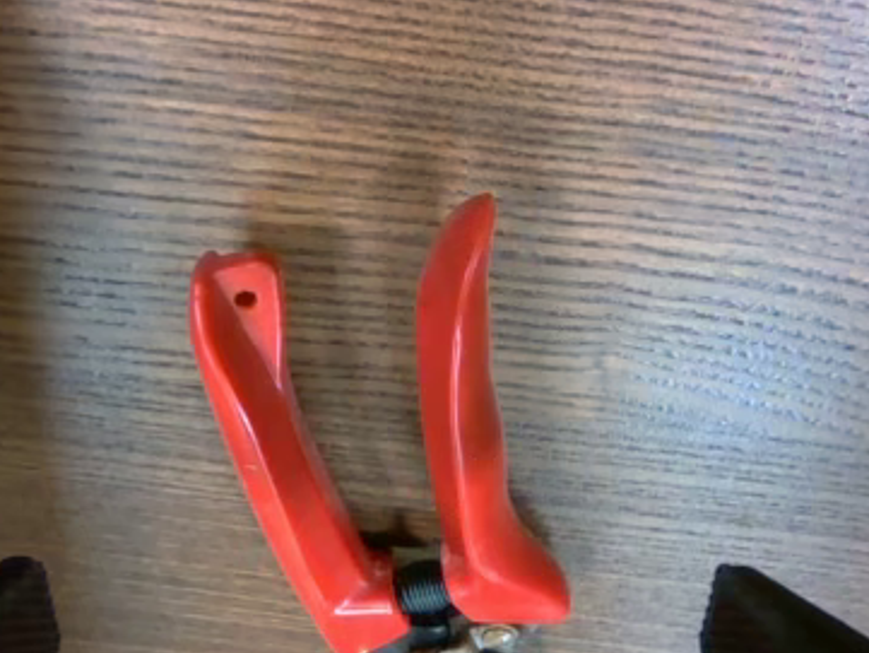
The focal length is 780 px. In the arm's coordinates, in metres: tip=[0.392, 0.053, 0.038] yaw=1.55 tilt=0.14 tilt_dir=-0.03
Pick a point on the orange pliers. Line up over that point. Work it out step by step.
Orange pliers: pixel (432, 615)
Going straight down, the gripper lands at: (381, 360)
Offset right in the picture ≈ 0.010 m
Offset up in the picture ≈ -0.056 m
Picture right, in the arm's axes = (cos(yaw), sin(yaw)) = (cos(1.55), sin(1.55)) = (0.021, 1.000)
Picture up, in the arm's axes = (-sin(yaw), cos(yaw)) = (-1.000, 0.021)
Move = offset right * picture right + offset up * picture up = 0.010 * (0.021, 1.000) + (-0.056) * (-1.000, 0.021) = (0.056, 0.009) m
New position = tip + move = (0.392, 0.053) + (0.056, 0.009) = (0.448, 0.062) m
Length of the move = sqrt(0.056^2 + 0.009^2) = 0.057 m
Lined up to begin with (within 0.02 m)? 0.057 >= 0.02, so no
